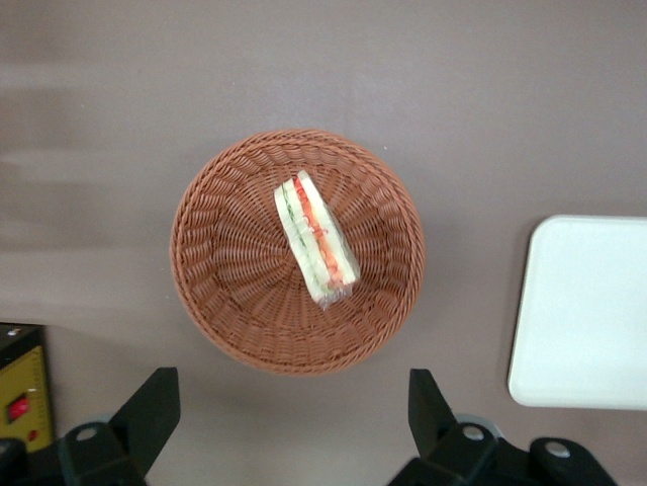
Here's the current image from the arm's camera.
For the quickest grab of the tray near (586, 309), should the gripper parked at the left or right edge of the picture be used? Answer in JSON. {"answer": "right"}
Which of the image's two halves, right or left, should you print if you want the part of the basket near (222, 265) out of the print? Answer in JSON. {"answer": "right"}
If the image were rotated by two quarter turns, would the tray near (586, 309) sit on the left or right? Answer in JSON. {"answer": "left"}
